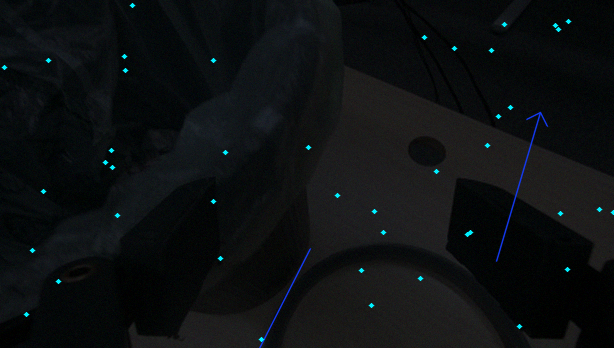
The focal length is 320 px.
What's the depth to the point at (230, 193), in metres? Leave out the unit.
0.117
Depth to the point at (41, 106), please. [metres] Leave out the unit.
0.229
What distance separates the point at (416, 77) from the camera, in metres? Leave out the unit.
1.351
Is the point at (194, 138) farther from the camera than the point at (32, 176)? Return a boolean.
False
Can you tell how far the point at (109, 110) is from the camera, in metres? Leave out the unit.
0.261
